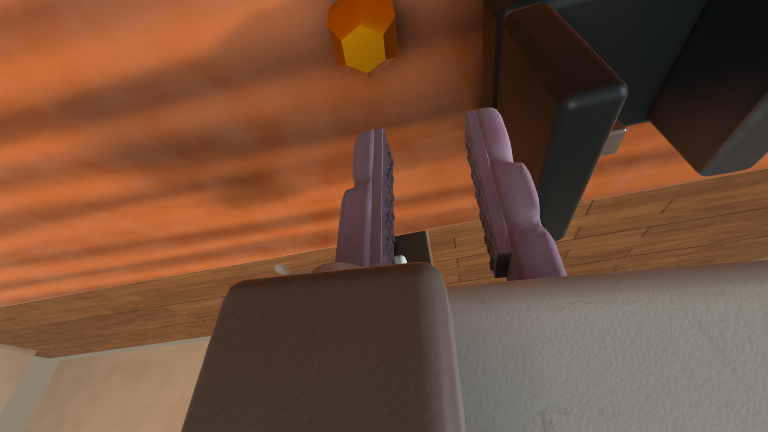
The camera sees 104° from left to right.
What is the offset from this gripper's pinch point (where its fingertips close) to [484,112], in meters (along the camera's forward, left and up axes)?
(-0.015, -0.031, 0.006)

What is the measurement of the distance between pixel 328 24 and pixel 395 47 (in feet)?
0.12

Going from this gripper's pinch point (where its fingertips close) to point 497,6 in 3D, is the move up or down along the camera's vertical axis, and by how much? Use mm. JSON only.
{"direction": "up", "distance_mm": 77}

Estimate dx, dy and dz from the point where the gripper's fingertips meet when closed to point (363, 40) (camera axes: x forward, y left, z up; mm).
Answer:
(42, 13, 63)

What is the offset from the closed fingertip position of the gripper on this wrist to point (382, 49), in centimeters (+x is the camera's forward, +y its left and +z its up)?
(4.6, 0.3, 6.1)

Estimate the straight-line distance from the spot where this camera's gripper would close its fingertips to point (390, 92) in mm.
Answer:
119

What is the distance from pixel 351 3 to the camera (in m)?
0.15

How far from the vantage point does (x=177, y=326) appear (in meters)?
2.91

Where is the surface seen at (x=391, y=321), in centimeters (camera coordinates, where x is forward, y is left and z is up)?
(3.5, -0.1, -1.2)

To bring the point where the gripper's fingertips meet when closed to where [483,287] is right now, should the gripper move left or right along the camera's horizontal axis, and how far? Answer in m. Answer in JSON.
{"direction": "right", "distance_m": 0.016}

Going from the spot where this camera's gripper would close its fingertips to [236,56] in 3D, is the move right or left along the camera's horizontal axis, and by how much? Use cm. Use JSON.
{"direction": "left", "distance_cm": 9.6}

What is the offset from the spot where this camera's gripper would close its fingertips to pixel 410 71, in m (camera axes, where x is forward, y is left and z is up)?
(0.090, -0.016, 0.070)

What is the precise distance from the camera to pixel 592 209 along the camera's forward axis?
171.3 cm

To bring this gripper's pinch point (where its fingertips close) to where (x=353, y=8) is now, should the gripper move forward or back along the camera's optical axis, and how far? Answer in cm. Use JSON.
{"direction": "forward", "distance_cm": 3.6}

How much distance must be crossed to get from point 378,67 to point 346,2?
0.113 feet

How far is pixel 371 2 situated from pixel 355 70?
33 millimetres

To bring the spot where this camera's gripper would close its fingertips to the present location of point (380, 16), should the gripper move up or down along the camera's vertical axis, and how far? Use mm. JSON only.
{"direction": "up", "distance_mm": 74}

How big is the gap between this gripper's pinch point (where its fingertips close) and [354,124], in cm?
13.3

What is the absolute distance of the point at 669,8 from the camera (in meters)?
0.15

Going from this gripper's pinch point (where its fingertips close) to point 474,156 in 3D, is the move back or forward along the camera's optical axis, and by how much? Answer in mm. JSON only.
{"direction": "back", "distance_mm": 23}
